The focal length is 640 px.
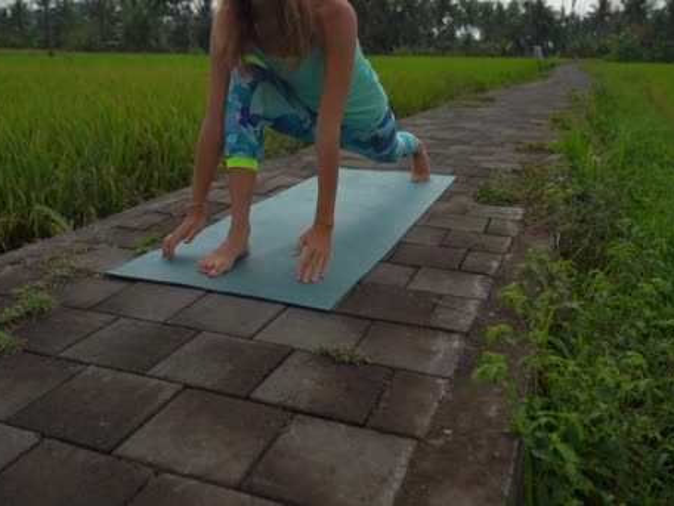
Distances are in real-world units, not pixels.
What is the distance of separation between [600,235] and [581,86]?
10121 mm

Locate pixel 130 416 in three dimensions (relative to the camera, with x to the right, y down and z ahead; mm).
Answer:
(-358, 284, 1093)

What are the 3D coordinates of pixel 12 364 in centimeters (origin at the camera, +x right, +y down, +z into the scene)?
(-66, 23, 127)

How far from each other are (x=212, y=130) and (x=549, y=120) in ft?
14.2

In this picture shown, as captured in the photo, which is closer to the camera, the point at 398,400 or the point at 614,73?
the point at 398,400

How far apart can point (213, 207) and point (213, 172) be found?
620 millimetres

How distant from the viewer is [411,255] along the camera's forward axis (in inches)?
77.7

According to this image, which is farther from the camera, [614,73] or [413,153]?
[614,73]

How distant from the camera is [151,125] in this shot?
328 cm

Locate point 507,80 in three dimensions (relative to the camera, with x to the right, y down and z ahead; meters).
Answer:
(3.22, -3.25, 12.15)

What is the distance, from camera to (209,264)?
1.77m

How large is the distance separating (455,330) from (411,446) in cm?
47

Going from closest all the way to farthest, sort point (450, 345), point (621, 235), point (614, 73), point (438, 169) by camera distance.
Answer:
point (450, 345)
point (621, 235)
point (438, 169)
point (614, 73)

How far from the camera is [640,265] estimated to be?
1.87m

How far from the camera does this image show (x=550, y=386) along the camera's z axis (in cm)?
124

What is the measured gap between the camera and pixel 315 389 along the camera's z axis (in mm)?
1183

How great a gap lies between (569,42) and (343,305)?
50.9 m

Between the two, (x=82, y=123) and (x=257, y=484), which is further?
(x=82, y=123)

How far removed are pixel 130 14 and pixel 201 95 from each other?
36.1 metres

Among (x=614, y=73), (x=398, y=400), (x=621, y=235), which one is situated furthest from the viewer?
(x=614, y=73)

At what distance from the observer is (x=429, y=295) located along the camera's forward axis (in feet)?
5.44

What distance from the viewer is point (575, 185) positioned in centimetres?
254

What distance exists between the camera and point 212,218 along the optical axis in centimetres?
237
